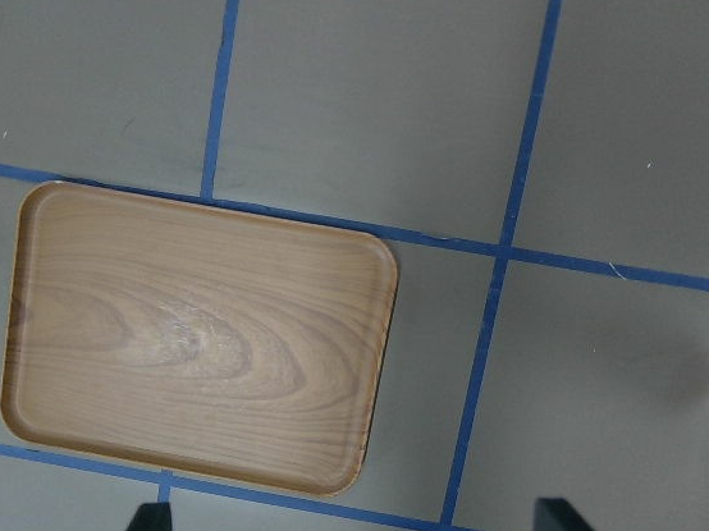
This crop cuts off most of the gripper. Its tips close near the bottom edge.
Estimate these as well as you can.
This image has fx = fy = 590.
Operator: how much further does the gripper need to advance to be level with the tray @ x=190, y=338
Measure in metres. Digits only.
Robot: 0.334
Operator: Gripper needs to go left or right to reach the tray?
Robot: left
